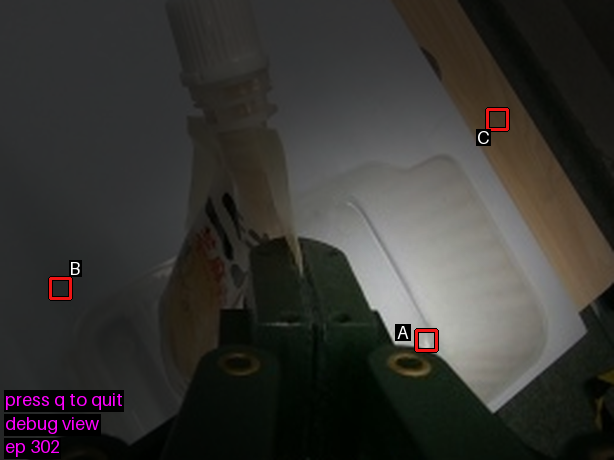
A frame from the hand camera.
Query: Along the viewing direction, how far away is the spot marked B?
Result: About 28.8 cm.
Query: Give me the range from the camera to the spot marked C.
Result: About 47.7 cm.
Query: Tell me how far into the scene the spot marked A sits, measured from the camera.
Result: About 36.9 cm.
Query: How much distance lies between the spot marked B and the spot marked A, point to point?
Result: About 24.6 cm.
